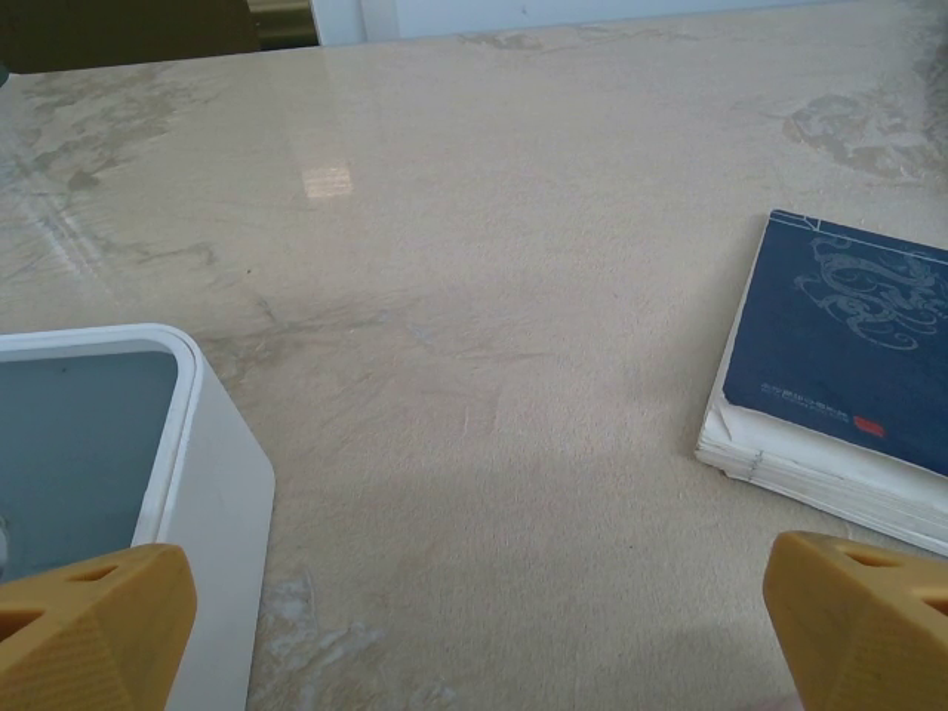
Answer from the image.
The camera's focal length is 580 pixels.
Question: Is my hand nearer to the blue book at pixel (827, 414) or to the dark blue notebook at pixel (840, 344)?
Answer: blue book

